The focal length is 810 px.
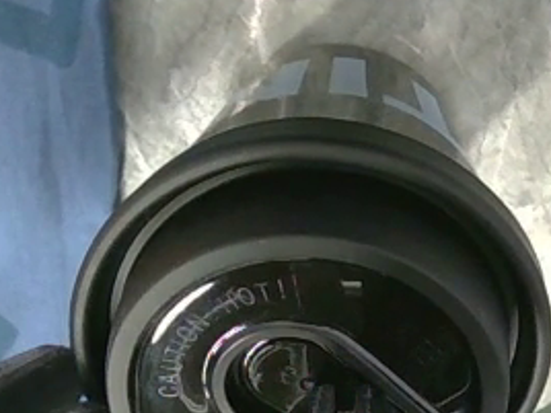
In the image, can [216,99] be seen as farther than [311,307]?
Yes

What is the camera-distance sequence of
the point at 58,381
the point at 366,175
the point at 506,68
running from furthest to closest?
1. the point at 506,68
2. the point at 58,381
3. the point at 366,175

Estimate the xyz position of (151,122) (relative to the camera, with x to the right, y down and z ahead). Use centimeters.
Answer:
(-3.4, -2.3, 23.8)

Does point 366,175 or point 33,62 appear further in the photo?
point 33,62

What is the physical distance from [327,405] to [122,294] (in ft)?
0.133

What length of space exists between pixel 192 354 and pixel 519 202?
130 mm

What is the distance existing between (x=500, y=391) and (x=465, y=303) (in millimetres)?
19

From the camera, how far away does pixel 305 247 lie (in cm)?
12.5

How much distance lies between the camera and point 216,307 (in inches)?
5.29

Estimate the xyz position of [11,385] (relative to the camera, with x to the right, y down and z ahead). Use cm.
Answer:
(-4.9, 3.4, 15.5)

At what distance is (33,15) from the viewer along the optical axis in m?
0.223

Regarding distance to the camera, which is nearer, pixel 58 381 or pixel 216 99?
pixel 58 381

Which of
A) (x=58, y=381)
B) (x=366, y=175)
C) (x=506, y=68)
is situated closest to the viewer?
(x=366, y=175)

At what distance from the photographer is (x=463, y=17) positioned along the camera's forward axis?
21.0 cm

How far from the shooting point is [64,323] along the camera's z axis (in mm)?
270

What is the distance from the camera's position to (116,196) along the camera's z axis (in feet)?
0.812

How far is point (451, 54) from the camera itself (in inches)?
8.47

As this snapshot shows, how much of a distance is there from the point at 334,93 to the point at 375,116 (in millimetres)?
19

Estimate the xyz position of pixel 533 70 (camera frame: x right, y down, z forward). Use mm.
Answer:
(69, -36, 214)

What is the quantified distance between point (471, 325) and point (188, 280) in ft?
0.151

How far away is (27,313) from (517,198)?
0.159 m

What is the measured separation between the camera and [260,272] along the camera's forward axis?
0.428 feet

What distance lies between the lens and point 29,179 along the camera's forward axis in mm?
248
